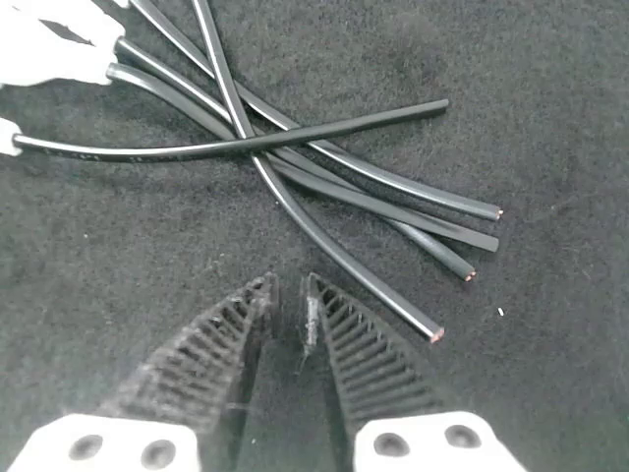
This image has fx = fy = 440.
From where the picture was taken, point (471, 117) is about 14.5 cm away.
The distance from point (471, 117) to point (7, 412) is 16.2 cm.
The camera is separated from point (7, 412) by 12.0 cm.
